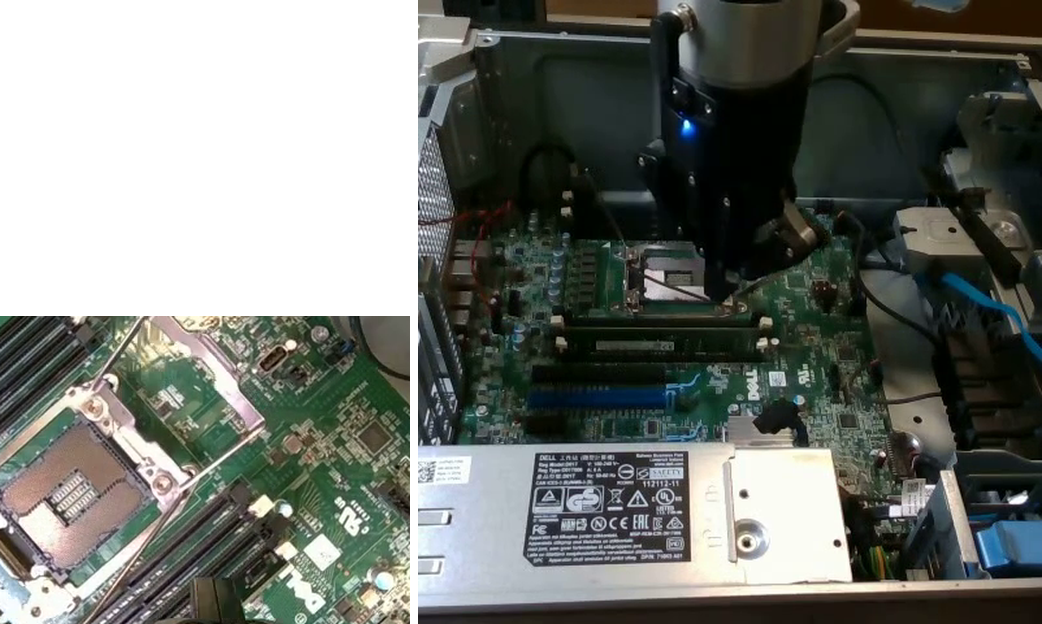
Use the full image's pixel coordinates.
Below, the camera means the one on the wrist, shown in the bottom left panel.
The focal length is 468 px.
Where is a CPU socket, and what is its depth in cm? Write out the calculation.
Position in the image: (69, 498)
Opposite edges: (27, 537), (119, 454)
Apparent size = √((119 − 27)² + (537 − 454)²) = 124 px
Physical size ≈ 5.7 cm
Depth = focal length × physical size / apparent size = 468 × 5.7 / 124 = 21.5 cm
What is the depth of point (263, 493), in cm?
21.3
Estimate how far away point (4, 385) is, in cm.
21.3
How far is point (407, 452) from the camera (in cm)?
21.2
